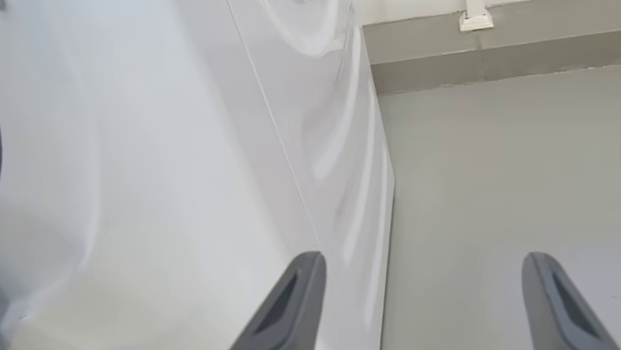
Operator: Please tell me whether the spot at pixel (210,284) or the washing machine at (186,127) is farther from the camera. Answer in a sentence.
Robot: As for the spot at pixel (210,284) and the washing machine at (186,127), the farther away is the spot at pixel (210,284).
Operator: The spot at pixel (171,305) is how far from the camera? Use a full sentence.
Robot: The distance from the camera to the spot at pixel (171,305) comes out to 0.346 m.
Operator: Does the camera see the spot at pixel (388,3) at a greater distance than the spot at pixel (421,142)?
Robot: Yep
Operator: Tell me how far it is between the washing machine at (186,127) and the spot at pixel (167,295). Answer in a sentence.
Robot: In the real scene, the washing machine at (186,127) and the spot at pixel (167,295) are separated by 0.136 m, point to point.
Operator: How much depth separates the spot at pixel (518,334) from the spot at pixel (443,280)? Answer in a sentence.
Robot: Behind the spot at pixel (518,334), at a greater camera distance, sits the spot at pixel (443,280), by 0.087 m.
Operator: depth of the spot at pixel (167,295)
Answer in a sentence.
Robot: The distance between the lens and the spot at pixel (167,295) is 0.340 m.
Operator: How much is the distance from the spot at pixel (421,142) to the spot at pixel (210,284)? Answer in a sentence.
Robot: The distance of the spot at pixel (421,142) from the spot at pixel (210,284) is about 0.553 m.
